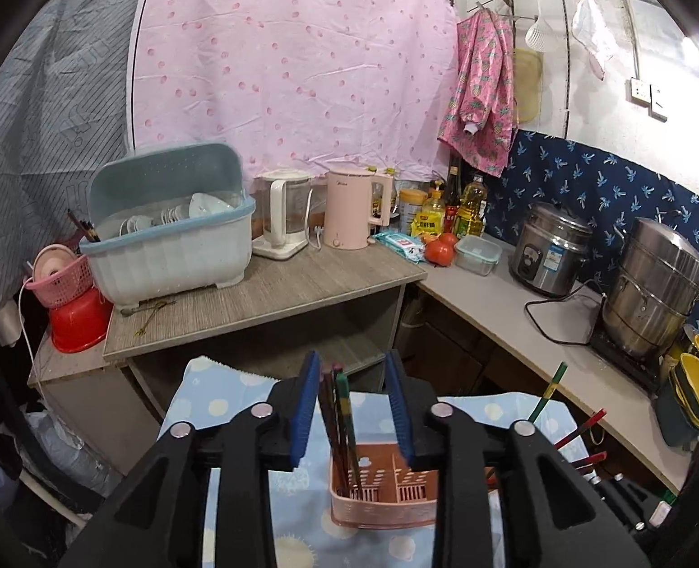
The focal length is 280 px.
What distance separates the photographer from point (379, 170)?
0.994m

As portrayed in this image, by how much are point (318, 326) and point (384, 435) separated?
2.309 feet

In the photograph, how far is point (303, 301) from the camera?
1.928ft

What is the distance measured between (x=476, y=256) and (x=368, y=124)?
22.83 inches

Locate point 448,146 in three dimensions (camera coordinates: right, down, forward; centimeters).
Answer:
(39.8, -55.4, 97.6)

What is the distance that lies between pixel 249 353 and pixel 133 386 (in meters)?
0.434

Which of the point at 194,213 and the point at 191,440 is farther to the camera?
the point at 194,213

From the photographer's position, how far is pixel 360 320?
1042mm

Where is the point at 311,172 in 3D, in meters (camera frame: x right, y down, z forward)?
(-0.123, -0.361, 0.848)

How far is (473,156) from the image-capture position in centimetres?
102.5

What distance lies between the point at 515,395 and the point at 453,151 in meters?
0.963

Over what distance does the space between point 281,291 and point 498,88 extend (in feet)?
3.643

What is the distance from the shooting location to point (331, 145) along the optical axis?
0.829 m

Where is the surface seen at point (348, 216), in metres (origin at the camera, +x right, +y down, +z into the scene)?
(-0.004, -0.195, 0.794)

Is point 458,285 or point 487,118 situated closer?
point 458,285

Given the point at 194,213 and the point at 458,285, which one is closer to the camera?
the point at 194,213

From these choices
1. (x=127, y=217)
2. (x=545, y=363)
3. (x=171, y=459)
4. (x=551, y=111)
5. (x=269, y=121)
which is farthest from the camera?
(x=551, y=111)

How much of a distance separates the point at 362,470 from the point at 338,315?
2.819 ft

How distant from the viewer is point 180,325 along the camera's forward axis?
1.564 ft

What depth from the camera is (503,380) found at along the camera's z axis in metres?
0.655

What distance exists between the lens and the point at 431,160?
42.33 inches

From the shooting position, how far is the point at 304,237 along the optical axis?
80.8 centimetres

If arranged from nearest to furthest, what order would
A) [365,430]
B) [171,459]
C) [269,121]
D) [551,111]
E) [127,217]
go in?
[171,459] → [365,430] → [127,217] → [269,121] → [551,111]
